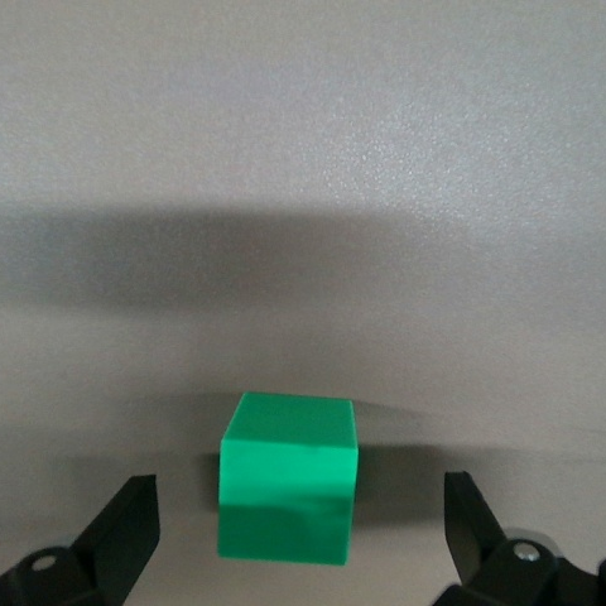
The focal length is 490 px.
1. The green cube — how wide is it in reality? Tell me briefly.
35 millimetres
2. distance camera the green cube
Tell me briefly.
About 123 millimetres from the camera.
